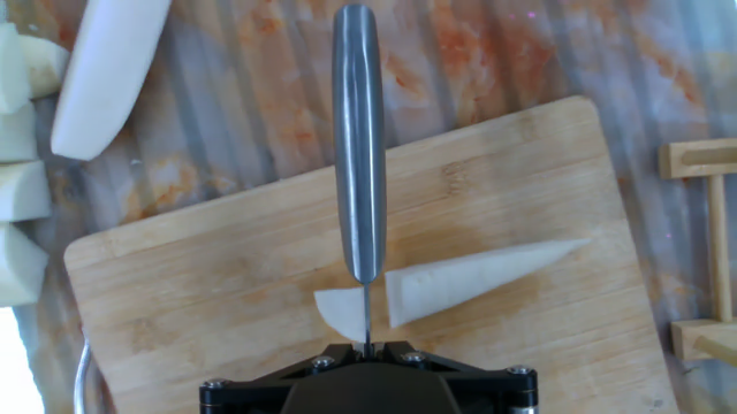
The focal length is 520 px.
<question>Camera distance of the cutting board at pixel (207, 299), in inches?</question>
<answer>12.7 in, roughly.</answer>
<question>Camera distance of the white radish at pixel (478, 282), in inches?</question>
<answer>11.9 in, roughly.</answer>
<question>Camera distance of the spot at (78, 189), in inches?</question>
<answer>13.3 in, roughly.</answer>
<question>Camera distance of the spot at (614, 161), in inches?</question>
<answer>13.1 in, roughly.</answer>
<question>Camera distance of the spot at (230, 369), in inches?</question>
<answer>12.7 in, roughly.</answer>
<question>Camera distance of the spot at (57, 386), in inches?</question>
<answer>13.4 in, roughly.</answer>
